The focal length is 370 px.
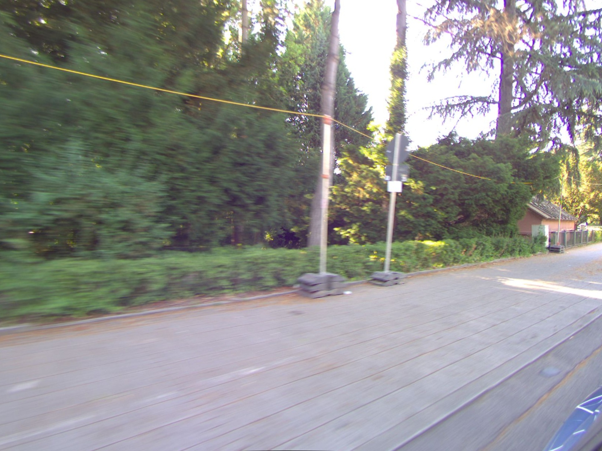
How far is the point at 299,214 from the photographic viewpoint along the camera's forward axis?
40.5 feet

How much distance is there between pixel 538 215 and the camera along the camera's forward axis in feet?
68.0

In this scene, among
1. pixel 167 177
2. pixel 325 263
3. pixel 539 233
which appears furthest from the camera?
pixel 539 233

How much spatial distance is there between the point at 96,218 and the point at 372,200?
1008 cm

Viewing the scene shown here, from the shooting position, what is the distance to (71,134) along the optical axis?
5229mm

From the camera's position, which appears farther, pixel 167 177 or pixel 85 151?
pixel 167 177

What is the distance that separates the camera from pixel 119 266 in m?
4.76

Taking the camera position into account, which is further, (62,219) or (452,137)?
(452,137)

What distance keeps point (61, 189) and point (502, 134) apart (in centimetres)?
1602

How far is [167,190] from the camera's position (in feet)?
21.7

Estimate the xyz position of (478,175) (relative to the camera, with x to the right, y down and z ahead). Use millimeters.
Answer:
(5721, -1564, 12206)

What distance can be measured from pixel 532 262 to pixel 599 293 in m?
4.90

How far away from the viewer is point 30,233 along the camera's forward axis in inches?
208

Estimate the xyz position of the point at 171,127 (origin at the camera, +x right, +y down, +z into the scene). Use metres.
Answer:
(-2.18, -1.58, 6.21)

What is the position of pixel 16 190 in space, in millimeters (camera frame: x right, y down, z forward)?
(-4031, -479, 5158)

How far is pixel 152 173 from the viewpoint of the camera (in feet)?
21.5

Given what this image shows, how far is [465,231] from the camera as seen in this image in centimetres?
1271

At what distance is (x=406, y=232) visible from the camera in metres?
12.3

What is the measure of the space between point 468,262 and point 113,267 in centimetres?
940

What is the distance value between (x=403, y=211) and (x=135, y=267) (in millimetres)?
8733

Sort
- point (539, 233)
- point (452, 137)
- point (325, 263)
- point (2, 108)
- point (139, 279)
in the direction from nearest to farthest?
point (139, 279), point (2, 108), point (325, 263), point (452, 137), point (539, 233)

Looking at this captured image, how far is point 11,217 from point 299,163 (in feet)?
26.1

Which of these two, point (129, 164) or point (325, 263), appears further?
point (325, 263)
